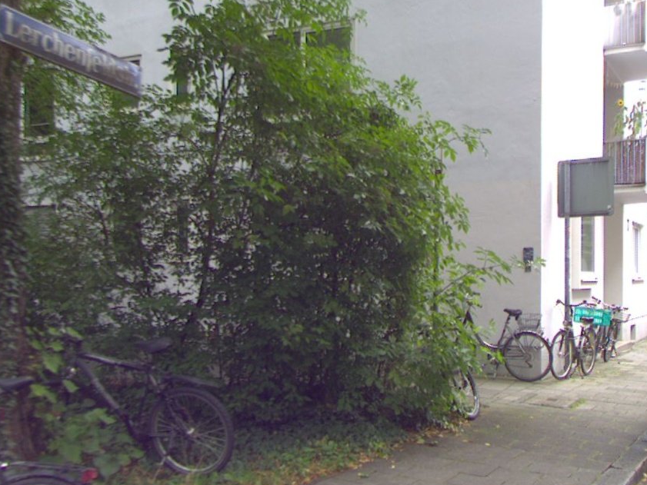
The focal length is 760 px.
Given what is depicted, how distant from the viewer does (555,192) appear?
1156cm

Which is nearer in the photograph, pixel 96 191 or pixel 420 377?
pixel 96 191

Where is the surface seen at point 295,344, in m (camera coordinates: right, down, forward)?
(-0.22, 0.82, 6.30)

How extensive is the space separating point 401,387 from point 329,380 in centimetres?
66

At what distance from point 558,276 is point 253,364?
6755 mm

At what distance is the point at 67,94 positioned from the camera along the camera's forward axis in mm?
9518

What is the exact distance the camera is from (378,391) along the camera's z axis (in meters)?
7.34

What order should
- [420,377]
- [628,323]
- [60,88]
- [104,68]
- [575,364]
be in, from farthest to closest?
[628,323], [575,364], [60,88], [420,377], [104,68]

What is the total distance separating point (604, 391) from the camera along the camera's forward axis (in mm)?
9803

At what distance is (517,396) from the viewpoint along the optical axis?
9243mm

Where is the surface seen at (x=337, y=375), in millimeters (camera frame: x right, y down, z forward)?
(141, 1254, 7394)

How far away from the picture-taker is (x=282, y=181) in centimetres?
701

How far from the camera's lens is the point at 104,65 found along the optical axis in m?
4.21

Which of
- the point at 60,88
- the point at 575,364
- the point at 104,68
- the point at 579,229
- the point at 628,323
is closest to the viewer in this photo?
the point at 104,68

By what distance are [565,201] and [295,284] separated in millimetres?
6474

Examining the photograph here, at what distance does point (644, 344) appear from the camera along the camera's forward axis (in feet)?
56.5

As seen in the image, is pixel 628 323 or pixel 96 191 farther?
pixel 628 323

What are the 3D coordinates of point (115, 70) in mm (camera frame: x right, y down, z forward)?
(-1153, -921, 4305)

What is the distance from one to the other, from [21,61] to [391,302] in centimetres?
443

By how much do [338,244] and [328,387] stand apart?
54.7 inches

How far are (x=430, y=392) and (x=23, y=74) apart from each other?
15.2 ft

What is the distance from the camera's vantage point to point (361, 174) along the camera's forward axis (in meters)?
6.21

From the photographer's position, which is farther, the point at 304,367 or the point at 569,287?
the point at 569,287
